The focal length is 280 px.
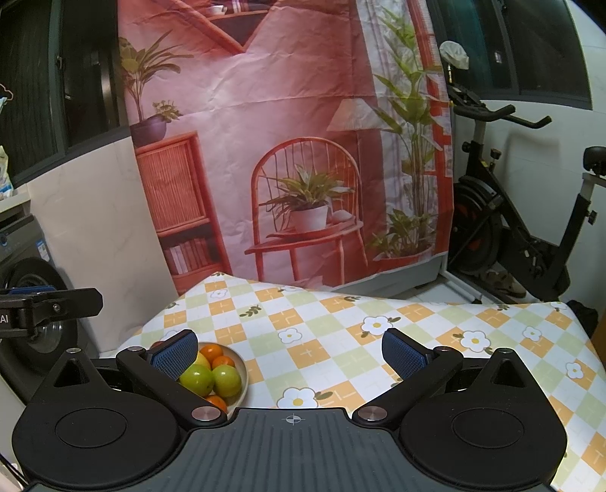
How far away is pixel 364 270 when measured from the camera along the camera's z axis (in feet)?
3.742

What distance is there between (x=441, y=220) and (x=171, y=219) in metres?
1.121

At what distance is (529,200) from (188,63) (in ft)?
5.083

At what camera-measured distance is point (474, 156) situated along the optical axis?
1.018m

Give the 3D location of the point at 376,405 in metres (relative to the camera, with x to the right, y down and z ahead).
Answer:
(0.021, 0.034, 0.061)

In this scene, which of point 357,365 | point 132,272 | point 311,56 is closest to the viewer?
point 357,365

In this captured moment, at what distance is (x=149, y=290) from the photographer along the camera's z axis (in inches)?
47.51

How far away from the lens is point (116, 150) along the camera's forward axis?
37.08 inches

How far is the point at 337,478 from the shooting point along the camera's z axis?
0.039 metres

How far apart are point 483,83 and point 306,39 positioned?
3.888 feet

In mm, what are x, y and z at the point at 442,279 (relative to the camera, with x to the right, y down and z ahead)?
(799, 78, 1337)

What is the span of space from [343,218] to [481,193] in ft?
2.224

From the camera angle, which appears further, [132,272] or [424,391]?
[132,272]

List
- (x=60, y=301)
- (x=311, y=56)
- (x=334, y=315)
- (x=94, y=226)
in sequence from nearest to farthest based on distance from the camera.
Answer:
(x=60, y=301), (x=334, y=315), (x=311, y=56), (x=94, y=226)

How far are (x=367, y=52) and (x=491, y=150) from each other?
656 mm

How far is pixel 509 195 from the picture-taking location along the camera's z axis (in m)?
1.103

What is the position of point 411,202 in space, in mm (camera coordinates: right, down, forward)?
(506, -260, 1083)

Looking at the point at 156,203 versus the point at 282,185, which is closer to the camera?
the point at 156,203

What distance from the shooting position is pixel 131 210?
105.3cm

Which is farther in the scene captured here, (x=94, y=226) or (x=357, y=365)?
(x=94, y=226)

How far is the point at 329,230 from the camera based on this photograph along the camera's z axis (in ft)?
3.368

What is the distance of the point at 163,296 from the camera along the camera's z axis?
4.046 ft

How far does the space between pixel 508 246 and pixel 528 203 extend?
297 millimetres
